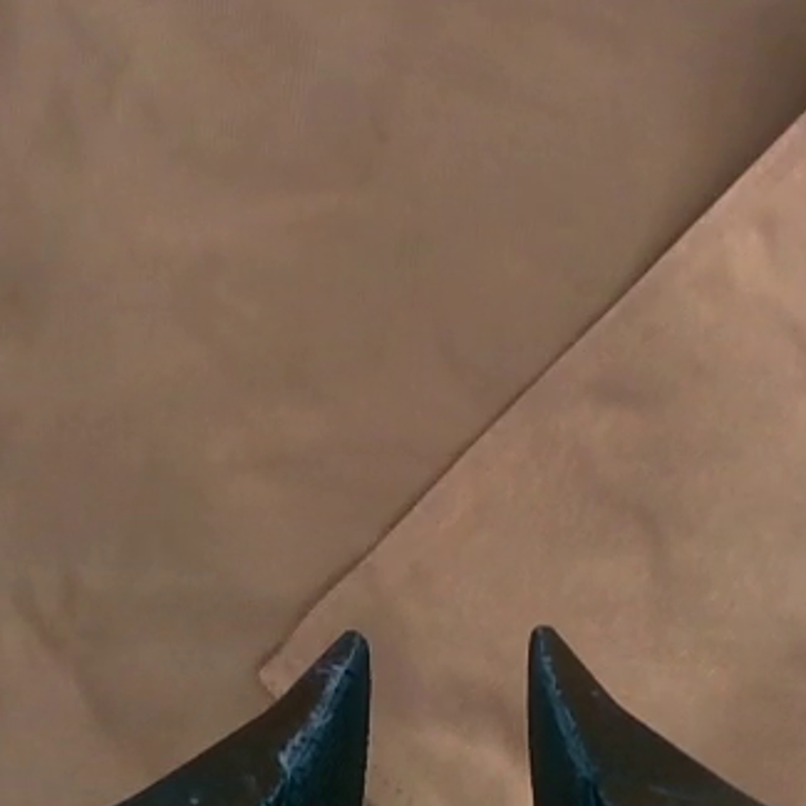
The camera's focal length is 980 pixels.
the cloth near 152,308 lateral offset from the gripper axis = left: 6 cm
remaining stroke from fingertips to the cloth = 9 cm
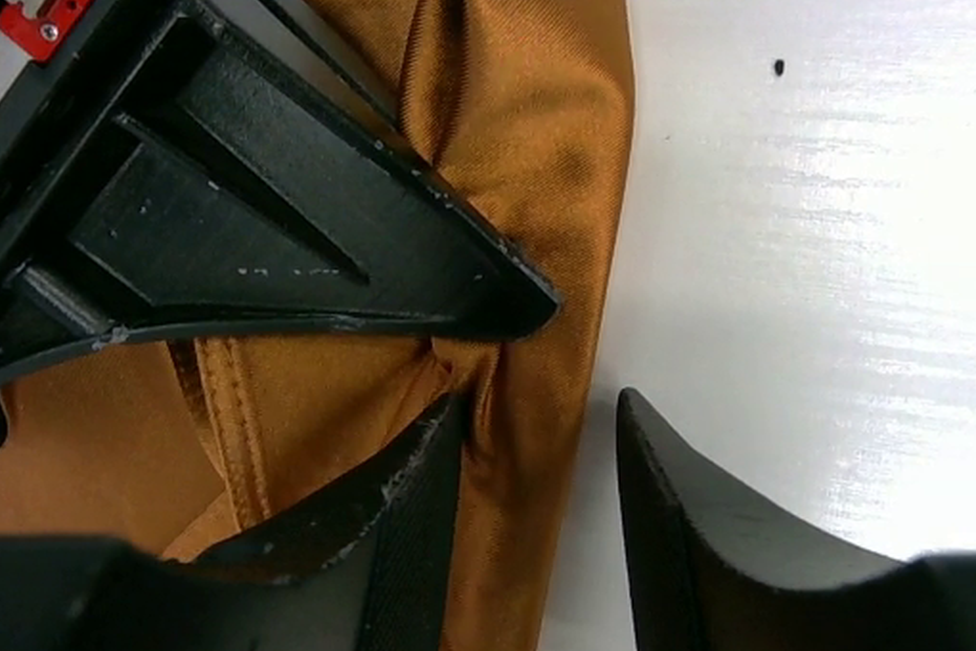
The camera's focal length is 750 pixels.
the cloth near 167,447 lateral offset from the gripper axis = left: 9 cm
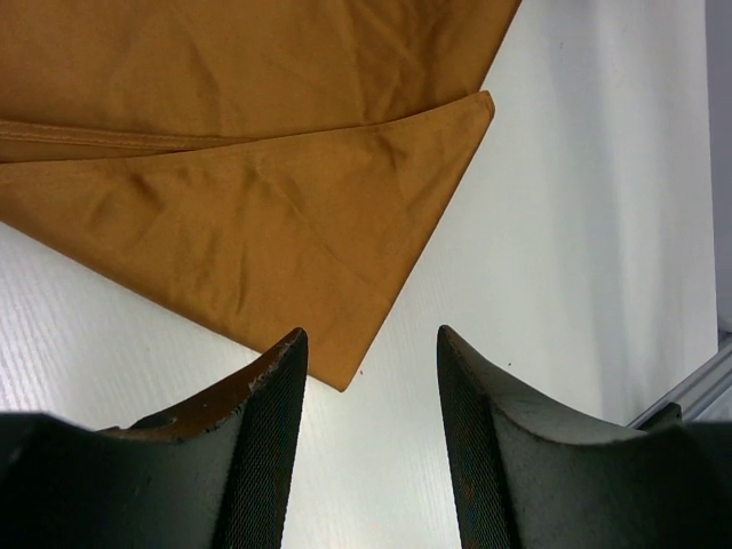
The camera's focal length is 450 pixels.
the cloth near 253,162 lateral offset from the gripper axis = left: 7 cm
